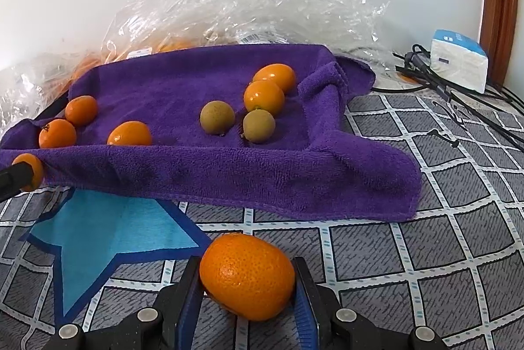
If you kept only the pixel columns with index above width / 2, would the grey grid-patterned bedcover near (x=473, y=267) still be visible? -> Yes.
From the camera's spot, on which side of the grey grid-patterned bedcover near (x=473, y=267) should I tell someone to look for the larger orange near (x=245, y=271), right or left? -> Left.
